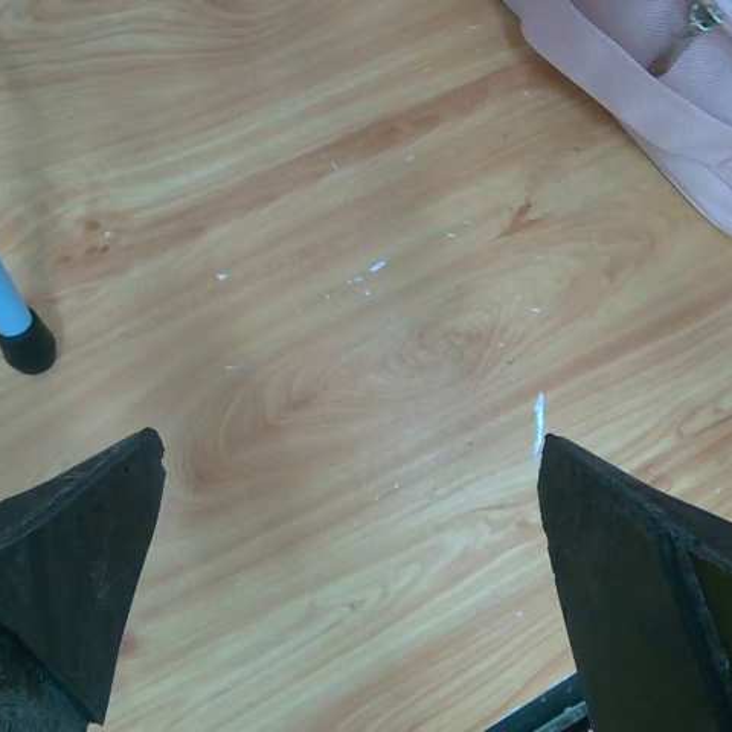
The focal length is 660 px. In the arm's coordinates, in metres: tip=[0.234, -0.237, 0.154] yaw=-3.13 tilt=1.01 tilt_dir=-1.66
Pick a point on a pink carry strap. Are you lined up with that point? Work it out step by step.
Pink carry strap: at (667, 121)
Spot straight below the gripper: (296, 445)
Gap right in the image ~ 0.155 m
Gap up in the image ~ 0.142 m
Image right, in the arm's axes = (cos(yaw), sin(yaw)) = (cos(-3.13), sin(-3.13)) = (-1.000, -0.012)
Image up, in the arm's axes = (-sin(yaw), cos(yaw)) = (0.012, -1.000)
Move = gap right * image right + gap up * image up = 0.155 * (-1.000, -0.012) + 0.142 * (0.012, -1.000) = (-0.153, -0.144) m
Target = tip + move = (0.234, -0.237) + (-0.153, -0.144) = (0.081, -0.381) m
Distance to move = sqrt((-0.153)**2 + (-0.144)**2) = 0.210 m
Lined up (within 0.02 m)? 0.210 >= 0.02, so no
